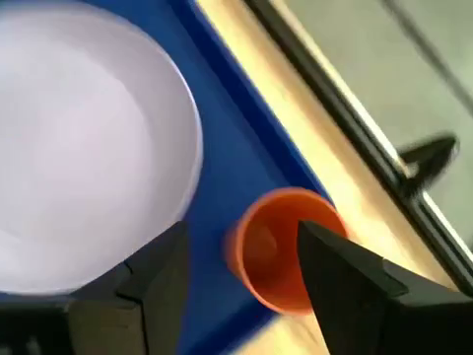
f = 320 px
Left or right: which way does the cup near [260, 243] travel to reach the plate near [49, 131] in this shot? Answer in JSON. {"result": "left"}
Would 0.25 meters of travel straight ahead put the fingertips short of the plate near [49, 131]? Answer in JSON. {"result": false}
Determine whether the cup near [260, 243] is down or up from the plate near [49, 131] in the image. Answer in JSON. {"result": "down"}
